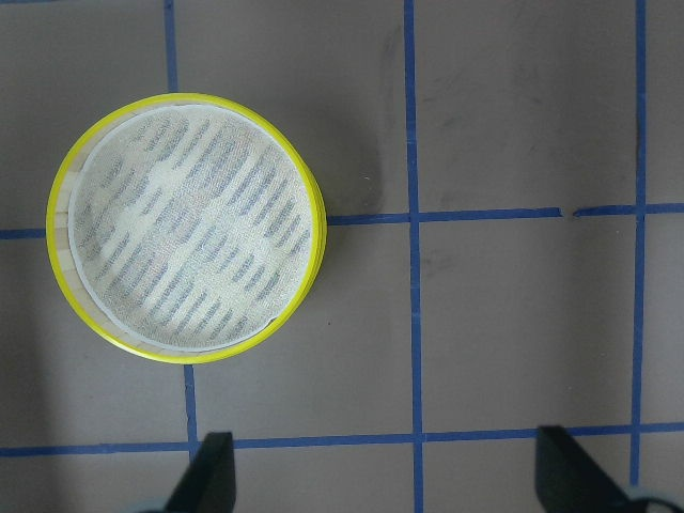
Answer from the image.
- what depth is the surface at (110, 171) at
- Its depth is about 16.5 inches.
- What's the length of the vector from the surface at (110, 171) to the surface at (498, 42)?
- My estimate is 15.3 inches.
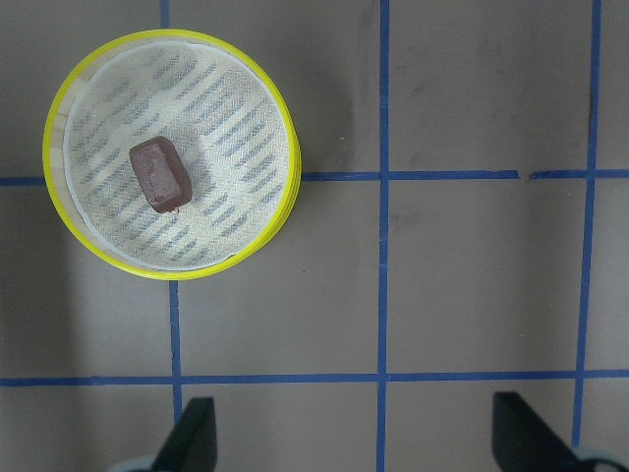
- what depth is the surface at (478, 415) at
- Its depth is about 21.5 inches.
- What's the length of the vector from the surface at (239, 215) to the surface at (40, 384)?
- My estimate is 13.4 inches.
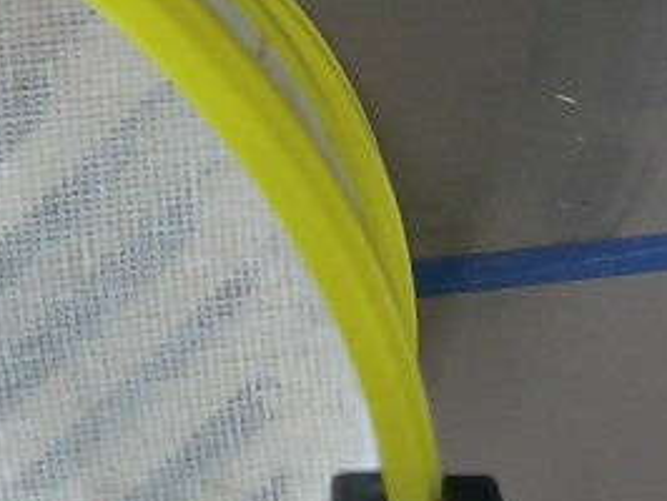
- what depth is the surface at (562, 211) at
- Its depth is about 11.5 inches.
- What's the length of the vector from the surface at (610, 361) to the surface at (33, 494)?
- My estimate is 6.7 inches.
